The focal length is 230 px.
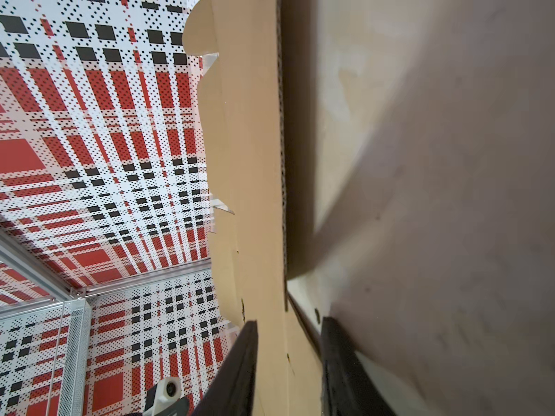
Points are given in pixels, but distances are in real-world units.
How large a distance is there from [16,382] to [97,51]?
0.856 metres

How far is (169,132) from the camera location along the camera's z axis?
1.714 ft

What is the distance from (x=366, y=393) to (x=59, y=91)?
1.834 feet

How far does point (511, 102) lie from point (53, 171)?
674 millimetres

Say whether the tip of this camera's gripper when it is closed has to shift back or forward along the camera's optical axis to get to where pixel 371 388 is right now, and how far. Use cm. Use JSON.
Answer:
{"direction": "back", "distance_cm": 3.0}

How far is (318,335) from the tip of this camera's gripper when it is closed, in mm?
21

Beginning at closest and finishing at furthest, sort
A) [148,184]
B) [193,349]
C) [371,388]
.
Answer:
[371,388], [148,184], [193,349]

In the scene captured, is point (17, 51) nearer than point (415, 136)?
No

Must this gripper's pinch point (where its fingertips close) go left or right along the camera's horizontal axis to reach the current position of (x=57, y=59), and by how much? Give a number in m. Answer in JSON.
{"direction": "left", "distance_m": 0.339}

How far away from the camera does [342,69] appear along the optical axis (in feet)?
0.216

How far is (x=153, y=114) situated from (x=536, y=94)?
0.558 meters

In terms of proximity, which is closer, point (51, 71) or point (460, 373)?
point (460, 373)

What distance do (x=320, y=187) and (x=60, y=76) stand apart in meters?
0.506

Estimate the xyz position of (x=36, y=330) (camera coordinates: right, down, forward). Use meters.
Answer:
(-0.728, 0.346, 0.753)

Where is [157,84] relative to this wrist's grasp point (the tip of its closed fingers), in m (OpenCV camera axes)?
(-0.226, -0.266, 0.347)

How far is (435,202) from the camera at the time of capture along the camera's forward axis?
0.150 feet

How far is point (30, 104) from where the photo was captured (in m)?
0.399

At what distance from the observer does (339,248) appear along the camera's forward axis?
0.081 meters

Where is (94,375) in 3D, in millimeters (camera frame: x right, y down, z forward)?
(-529, 456, 714)

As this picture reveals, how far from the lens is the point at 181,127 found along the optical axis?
1.715 ft

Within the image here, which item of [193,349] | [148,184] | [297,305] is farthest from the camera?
[193,349]

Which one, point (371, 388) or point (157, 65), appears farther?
point (157, 65)

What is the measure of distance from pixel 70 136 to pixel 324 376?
581 mm

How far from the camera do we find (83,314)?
2.484 ft

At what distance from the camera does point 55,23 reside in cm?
34.0

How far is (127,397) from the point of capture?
2.298ft

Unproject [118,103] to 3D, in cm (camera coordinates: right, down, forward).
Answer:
(-29.3, -18.2, 44.4)
